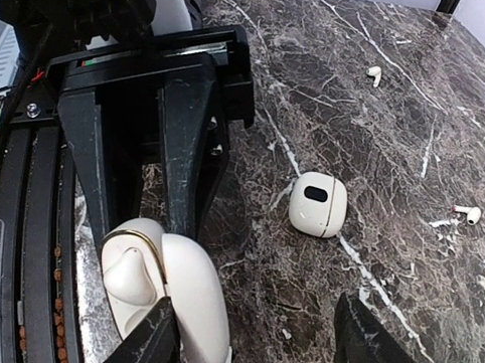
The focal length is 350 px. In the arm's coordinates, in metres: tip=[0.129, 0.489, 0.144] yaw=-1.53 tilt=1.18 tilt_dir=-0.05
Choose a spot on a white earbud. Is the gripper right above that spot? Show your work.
White earbud: pixel (473, 213)
Going straight down, the gripper lands at: (217, 354)
Error right in the image: about 0.240 m
Error up in the image: about 0.112 m
Image right, in the arm's axes = (cos(yaw), sin(yaw)) = (cos(-1.53), sin(-1.53)) = (0.041, -0.999)
Image up, in the arm's axes = (-sin(yaw), cos(yaw)) = (0.999, 0.041)
Move = error right * image right + error up * image up = 0.240 * (0.041, -0.999) + 0.112 * (0.999, 0.041) = (0.122, -0.235) m
New position = tip + move = (0.129, 0.489) + (0.122, -0.235) = (0.251, 0.254) m
Length of the move = sqrt(0.122^2 + (-0.235)^2) = 0.265 m
Lined up (within 0.02 m)? 0.265 >= 0.02, so no
